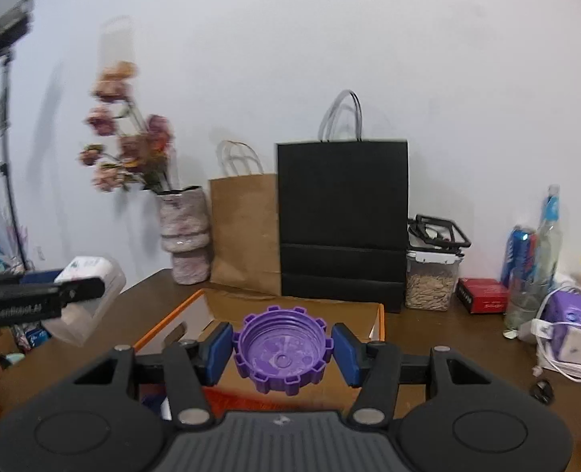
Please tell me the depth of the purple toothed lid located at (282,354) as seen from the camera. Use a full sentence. From the viewpoint of this photo, the purple toothed lid located at (282,354) is 13.7 cm away.
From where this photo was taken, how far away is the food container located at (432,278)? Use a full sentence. In this image, the depth of the food container located at (432,278) is roughly 52.3 cm.
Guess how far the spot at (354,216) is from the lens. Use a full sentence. The depth at the spot at (354,216) is 53.8 cm.
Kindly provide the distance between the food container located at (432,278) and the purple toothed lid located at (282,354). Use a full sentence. The segment joining the food container located at (432,278) and the purple toothed lid located at (282,354) has a length of 47.6 cm.
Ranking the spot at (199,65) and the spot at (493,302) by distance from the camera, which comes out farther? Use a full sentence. Ranking the spot at (199,65) and the spot at (493,302) by depth, the farther comes out as the spot at (199,65).
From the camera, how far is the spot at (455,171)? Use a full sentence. The z-distance from the camera to the spot at (455,171) is 54.3 cm.
